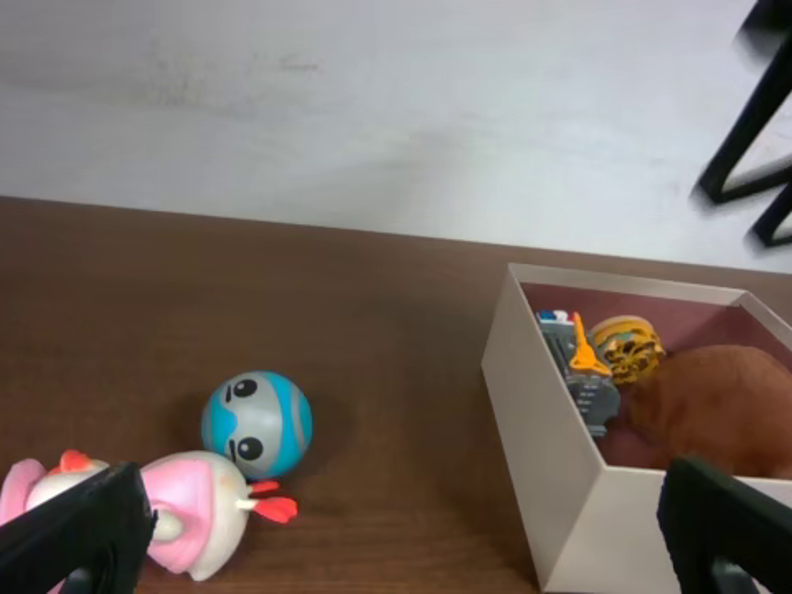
Q1. Is 400 millimetres of forward travel too little to carry the fingertips to the point where they line up with the plush? Reply YES or NO.
A1. NO

Q2. Which direction, right or left, would a robot push the blue toy to get it to the plush?
A2. right

Q3. Say the robot moves its gripper 300 millimetres forward in the direction it's pointing. Would the fingertips end up short of where they'd be level with the blue toy? Reply YES or NO.
A3. NO

